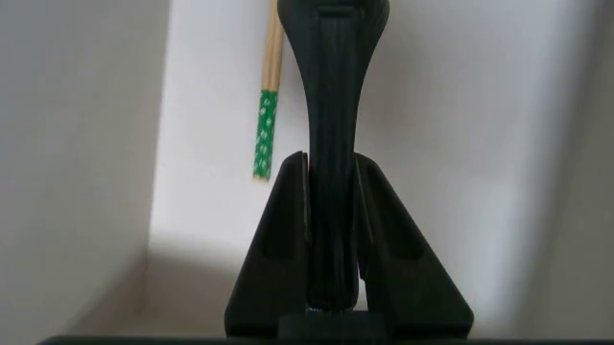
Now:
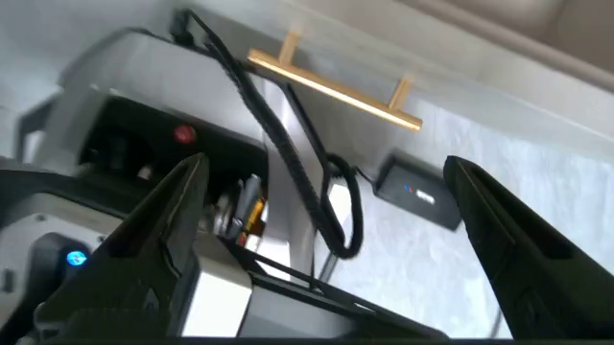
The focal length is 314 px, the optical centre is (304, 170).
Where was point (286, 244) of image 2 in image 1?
out of view
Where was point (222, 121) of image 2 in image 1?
out of view
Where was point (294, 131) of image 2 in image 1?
out of view
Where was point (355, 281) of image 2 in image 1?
out of view
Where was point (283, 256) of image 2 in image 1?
out of view
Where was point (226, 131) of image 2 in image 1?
out of view
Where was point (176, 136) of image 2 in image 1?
out of view
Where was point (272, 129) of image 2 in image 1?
out of view
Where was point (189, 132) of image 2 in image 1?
out of view
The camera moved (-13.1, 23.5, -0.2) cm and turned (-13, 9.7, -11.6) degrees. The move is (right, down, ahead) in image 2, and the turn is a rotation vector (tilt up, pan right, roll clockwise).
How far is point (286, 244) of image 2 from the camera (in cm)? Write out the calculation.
Match in image 1: out of view, so can't triangulate
Depth ~ 51.8 cm
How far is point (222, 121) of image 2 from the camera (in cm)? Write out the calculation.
Match in image 1: out of view, so can't triangulate
Depth ~ 49.0 cm
